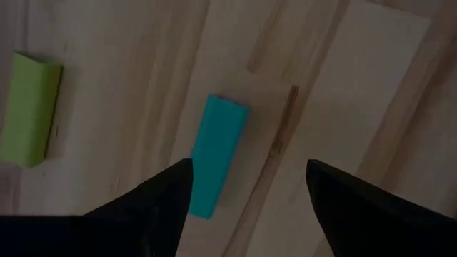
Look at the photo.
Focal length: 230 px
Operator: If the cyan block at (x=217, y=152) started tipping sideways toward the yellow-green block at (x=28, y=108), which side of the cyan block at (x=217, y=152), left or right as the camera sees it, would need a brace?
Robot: left
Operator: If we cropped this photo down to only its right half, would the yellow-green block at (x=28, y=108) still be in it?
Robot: no
